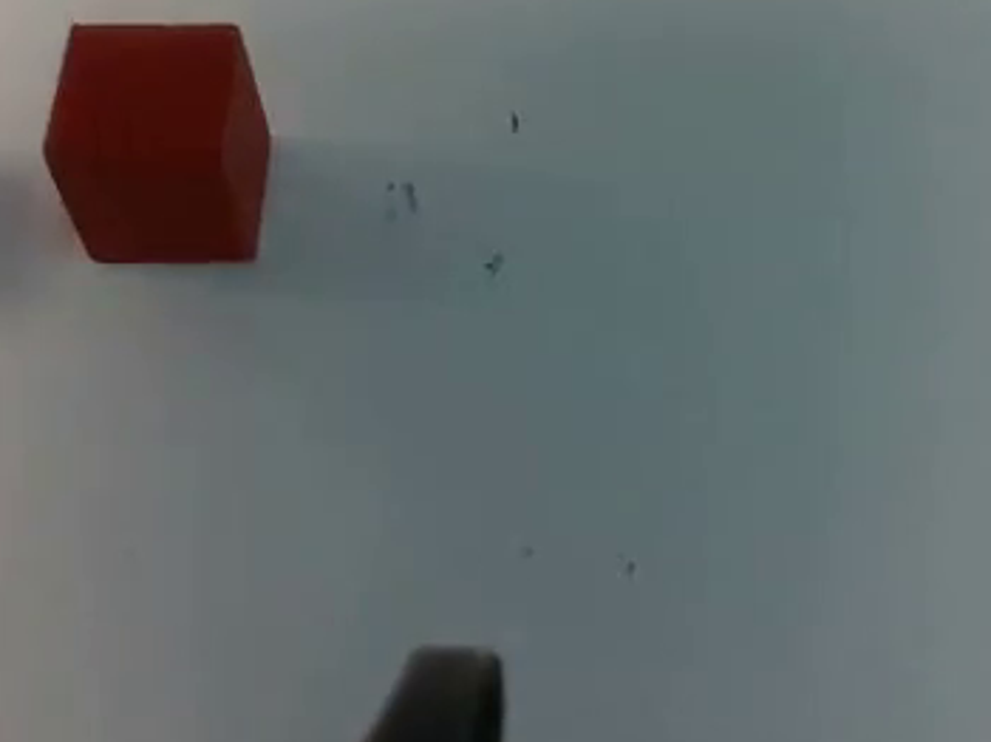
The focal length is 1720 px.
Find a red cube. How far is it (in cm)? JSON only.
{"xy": [159, 134], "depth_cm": 47.9}
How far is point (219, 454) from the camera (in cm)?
47.9
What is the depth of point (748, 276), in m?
0.507
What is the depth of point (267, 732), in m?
0.433
